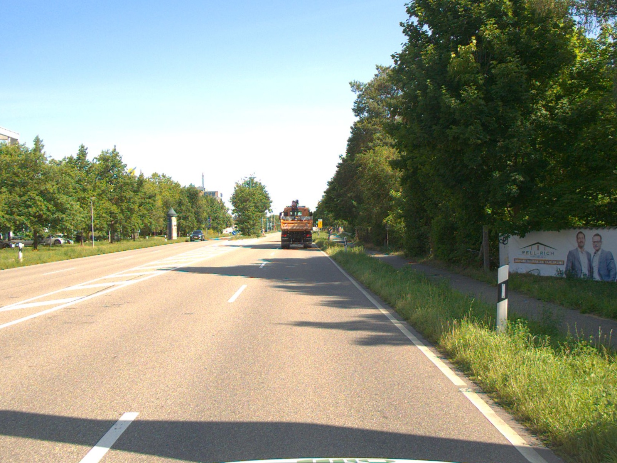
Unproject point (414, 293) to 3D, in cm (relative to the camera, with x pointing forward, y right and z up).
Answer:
(1199, 205, -114)

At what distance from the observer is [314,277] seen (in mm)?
19388

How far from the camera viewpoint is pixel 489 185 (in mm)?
19548

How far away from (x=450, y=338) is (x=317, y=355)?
1.76m

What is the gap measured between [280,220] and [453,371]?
41.8 meters

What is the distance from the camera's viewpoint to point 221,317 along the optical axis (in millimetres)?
10767

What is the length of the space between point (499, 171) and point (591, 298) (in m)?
7.43

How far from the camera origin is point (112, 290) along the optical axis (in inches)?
606

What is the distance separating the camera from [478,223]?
2310cm

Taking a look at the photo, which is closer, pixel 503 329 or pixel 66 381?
pixel 66 381

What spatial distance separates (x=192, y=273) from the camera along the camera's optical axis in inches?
827

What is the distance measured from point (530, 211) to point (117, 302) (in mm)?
12415

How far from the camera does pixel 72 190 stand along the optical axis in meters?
58.1

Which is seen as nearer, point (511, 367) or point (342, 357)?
point (511, 367)

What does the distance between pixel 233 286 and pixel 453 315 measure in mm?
8828

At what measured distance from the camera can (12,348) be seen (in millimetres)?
8023

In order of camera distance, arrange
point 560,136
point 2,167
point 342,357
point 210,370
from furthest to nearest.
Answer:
point 2,167 > point 560,136 > point 342,357 > point 210,370

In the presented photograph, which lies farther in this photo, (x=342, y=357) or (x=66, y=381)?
(x=342, y=357)

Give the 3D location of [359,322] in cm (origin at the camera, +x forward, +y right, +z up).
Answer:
(1017, 84, -142)

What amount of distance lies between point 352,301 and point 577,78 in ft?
40.6

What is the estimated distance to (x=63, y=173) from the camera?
194ft

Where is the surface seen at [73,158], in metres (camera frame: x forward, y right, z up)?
(73.12, -27.51, 8.10)

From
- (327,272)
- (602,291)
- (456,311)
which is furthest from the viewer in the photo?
(327,272)
